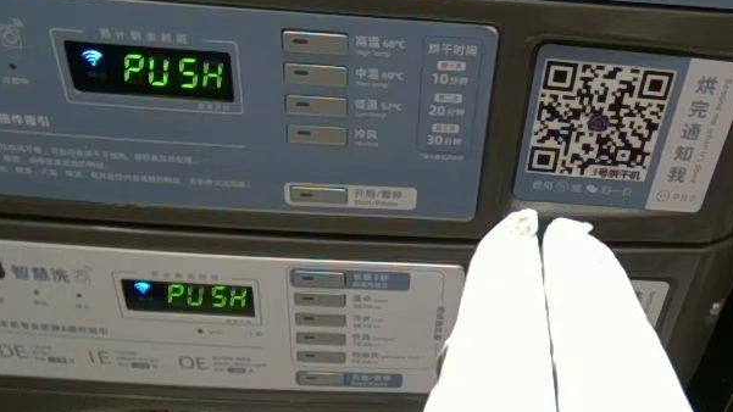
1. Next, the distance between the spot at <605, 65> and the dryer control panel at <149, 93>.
20.3 cm.
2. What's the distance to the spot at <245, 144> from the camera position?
39.0 cm.
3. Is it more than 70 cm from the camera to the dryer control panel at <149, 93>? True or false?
False.
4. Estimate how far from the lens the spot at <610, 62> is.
36.4 cm.
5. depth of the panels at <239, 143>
38.9 cm.
